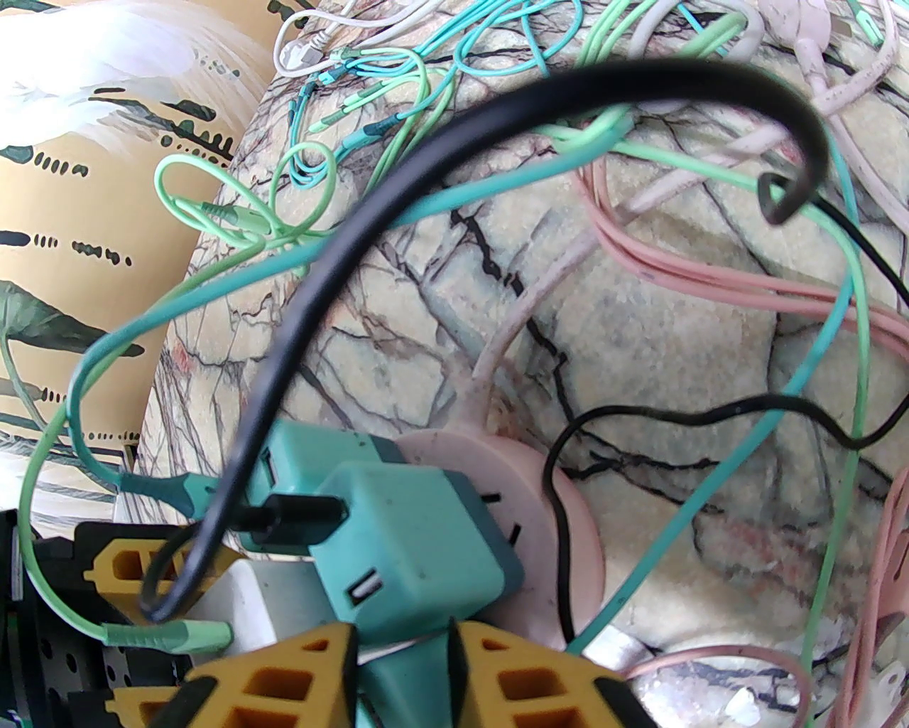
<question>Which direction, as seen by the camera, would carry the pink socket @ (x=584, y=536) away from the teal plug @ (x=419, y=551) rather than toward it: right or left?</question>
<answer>right</answer>
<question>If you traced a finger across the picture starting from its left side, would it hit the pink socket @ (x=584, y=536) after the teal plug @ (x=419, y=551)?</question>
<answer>yes</answer>
